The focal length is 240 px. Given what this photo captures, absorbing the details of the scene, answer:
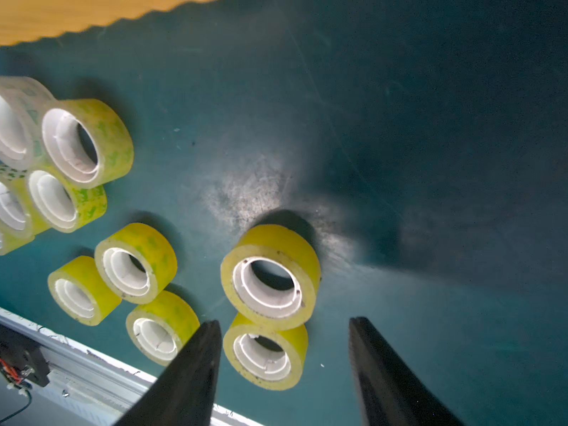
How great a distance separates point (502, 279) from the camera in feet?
0.335

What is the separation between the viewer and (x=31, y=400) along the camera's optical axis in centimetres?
34.2

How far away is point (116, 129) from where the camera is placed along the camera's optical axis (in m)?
0.119

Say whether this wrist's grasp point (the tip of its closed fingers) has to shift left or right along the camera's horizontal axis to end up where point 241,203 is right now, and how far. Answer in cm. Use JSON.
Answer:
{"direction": "left", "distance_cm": 2.0}

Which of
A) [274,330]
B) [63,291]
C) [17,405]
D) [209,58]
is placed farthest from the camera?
[17,405]

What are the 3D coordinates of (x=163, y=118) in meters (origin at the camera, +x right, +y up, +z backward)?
(-0.060, 0.044, -0.116)

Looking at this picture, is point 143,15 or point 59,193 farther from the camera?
point 59,193

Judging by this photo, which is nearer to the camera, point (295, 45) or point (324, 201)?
point (295, 45)

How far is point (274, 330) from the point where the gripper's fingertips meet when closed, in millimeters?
28

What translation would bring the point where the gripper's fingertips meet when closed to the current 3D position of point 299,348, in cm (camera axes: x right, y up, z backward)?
(1.0, -1.8, -3.2)

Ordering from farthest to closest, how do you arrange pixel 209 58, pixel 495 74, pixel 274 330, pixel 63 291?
pixel 63 291, pixel 274 330, pixel 209 58, pixel 495 74

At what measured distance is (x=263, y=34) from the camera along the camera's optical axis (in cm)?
9.1

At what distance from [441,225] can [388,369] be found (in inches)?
2.32

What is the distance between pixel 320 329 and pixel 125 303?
0.154 m

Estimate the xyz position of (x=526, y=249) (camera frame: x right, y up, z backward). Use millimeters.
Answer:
(94, -13, -95)

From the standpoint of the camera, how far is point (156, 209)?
0.140 meters

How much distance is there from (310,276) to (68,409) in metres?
0.423

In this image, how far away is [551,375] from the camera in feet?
0.368

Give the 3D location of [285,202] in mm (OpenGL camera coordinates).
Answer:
(1, 5, -116)

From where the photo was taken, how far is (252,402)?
0.614 feet

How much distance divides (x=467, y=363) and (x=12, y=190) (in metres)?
0.270

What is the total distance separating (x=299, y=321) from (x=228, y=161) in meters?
0.079

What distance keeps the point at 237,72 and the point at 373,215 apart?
0.268ft

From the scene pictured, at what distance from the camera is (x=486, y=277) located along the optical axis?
104mm

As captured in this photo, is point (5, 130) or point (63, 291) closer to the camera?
point (5, 130)

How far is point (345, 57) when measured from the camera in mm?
87

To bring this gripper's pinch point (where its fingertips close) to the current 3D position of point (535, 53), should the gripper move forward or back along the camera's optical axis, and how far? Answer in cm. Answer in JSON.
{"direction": "back", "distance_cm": 2.2}
